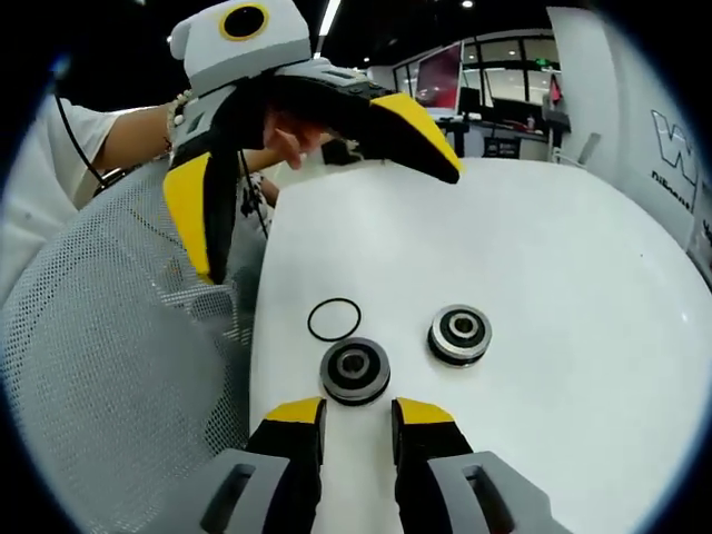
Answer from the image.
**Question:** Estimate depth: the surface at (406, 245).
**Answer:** roughly 242 mm

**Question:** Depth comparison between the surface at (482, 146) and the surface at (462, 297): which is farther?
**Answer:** the surface at (482, 146)

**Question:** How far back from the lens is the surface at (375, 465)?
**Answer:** roughly 101 mm

